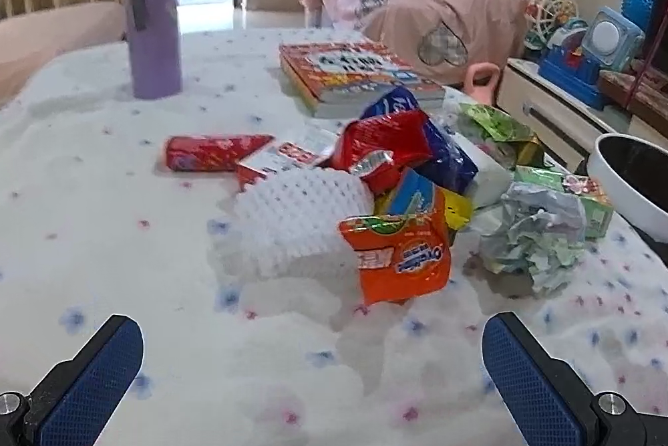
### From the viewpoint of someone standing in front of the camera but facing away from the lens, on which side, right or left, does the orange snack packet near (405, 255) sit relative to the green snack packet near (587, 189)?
Left.

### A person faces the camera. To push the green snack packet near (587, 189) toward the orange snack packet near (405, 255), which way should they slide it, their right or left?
Right.

